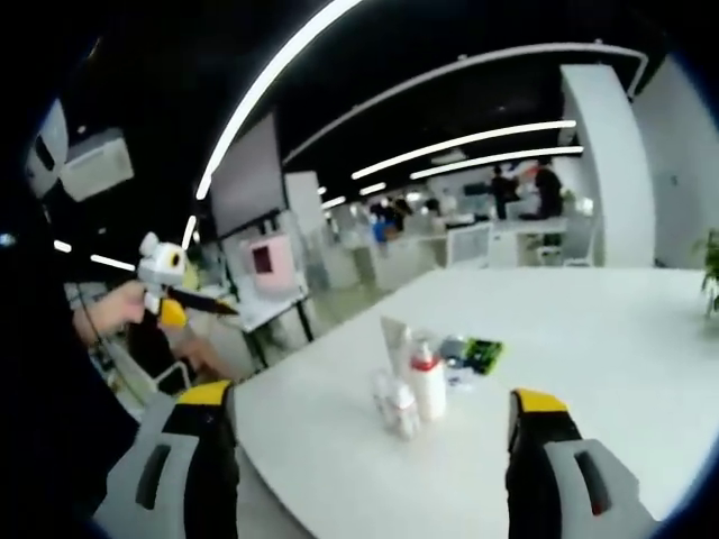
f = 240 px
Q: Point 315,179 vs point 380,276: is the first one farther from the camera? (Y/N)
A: Y
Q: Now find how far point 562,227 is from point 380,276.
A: 2.36 meters
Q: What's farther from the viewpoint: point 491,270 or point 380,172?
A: point 380,172
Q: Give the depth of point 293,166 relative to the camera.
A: 4.37 meters
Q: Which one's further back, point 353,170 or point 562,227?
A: point 353,170
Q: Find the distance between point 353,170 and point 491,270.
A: 5.13 meters
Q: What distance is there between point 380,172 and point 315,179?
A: 1.55 meters
